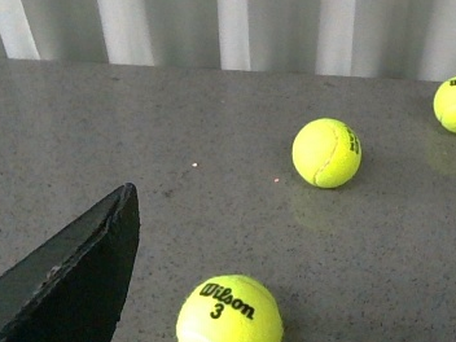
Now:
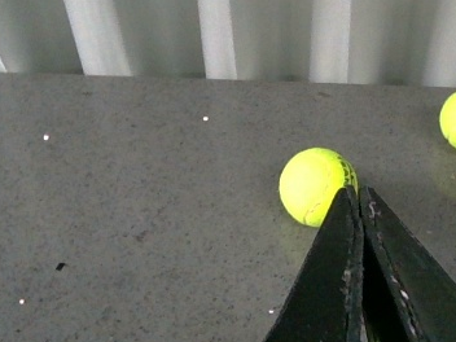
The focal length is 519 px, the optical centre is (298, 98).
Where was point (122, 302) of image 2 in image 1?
[155, 243]
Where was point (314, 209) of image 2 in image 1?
[323, 168]
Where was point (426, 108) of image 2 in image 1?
[422, 97]
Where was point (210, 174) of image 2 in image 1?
[228, 146]
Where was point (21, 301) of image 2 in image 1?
hidden
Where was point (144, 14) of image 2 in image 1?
[168, 9]
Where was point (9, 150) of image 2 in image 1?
[47, 123]
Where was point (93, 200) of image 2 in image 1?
[125, 163]
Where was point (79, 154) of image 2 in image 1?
[110, 127]
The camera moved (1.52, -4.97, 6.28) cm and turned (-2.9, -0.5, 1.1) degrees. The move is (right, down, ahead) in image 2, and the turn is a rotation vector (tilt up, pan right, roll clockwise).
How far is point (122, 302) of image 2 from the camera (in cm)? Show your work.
Match in image 1: (155, 243)
Lens distortion: small
With the camera's turn undone = (155, 243) rotated by (2.9, 0.5, -1.1) degrees = (164, 217)
Disparity in y = 217 - 302 = -85 px
Pixels from centre = 217 - 98 = 119 px
Depth = (focal length · move down - pixels from centre · move ahead) / disparity = (519 · (-4.97) - 119 · 6.28) / (-85) = (-2579.43 - 747.32) / (-85) = -3326.75 / (-85) = 39.1 cm
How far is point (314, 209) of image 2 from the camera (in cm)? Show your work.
Match in image 1: (323, 168)
Lens distortion: small
With the camera's turn undone = (323, 168) rotated by (2.9, 0.5, -1.1) degrees = (328, 141)
Disparity in y = 141 - 209 = -68 px
Pixels from centre = 141 - 98 = 43 px
Depth = (focal length · move down - pixels from centre · move ahead) / disparity = (519 · (-4.97) - 43 · 6.28) / (-68) = (-2579.43 - 270.04) / (-68) = -2849.47 / (-68) = 41.9 cm
